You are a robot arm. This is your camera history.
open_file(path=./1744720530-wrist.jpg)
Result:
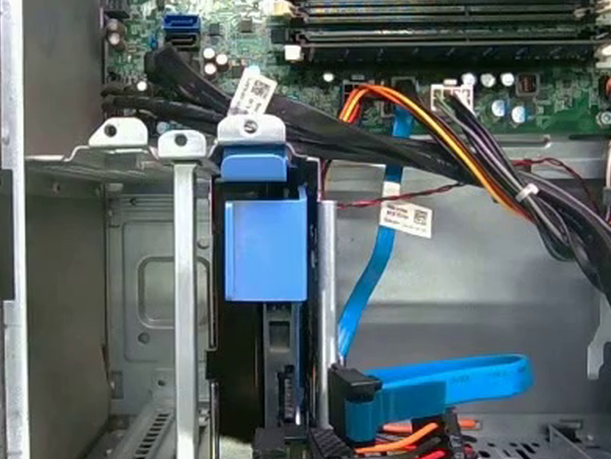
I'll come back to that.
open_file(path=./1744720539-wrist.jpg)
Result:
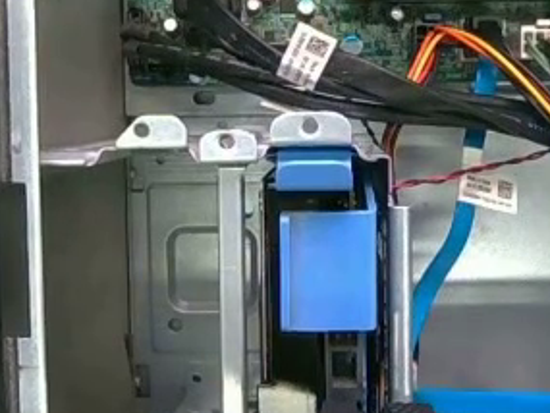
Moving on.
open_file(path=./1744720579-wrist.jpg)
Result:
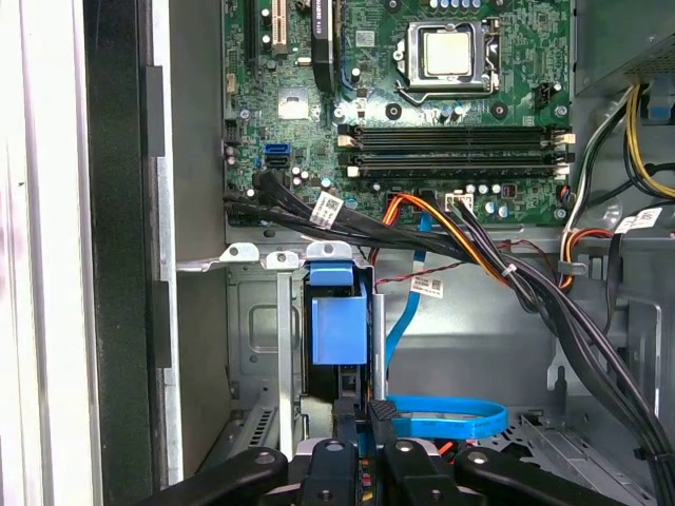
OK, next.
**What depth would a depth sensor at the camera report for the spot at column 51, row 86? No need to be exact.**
32 cm

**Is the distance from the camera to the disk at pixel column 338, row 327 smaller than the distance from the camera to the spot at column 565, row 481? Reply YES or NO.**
NO

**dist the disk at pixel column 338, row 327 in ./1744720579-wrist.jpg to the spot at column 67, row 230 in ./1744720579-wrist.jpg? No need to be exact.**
27 cm

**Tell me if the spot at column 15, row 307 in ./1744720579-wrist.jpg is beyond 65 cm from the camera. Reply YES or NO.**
NO

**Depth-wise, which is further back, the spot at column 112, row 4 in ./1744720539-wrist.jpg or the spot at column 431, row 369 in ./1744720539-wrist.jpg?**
the spot at column 431, row 369 in ./1744720539-wrist.jpg

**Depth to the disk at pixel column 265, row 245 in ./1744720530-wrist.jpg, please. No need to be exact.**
16 cm

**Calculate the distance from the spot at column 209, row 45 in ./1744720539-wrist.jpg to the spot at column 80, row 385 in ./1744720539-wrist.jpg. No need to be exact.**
12 cm

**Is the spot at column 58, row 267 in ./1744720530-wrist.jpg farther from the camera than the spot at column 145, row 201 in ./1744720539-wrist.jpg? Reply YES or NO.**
NO

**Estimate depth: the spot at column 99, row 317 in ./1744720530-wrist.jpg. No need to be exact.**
29 cm

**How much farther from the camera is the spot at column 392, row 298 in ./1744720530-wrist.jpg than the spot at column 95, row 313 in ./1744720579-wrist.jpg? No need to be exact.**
18 cm

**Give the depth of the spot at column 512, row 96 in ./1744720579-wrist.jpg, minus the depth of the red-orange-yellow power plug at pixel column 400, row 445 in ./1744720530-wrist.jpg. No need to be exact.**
12 cm

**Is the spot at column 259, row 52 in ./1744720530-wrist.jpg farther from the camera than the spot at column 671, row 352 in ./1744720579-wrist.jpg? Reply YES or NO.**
YES

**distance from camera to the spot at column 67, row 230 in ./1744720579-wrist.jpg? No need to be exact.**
32 cm

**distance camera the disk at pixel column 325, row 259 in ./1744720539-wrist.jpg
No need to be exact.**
17 cm

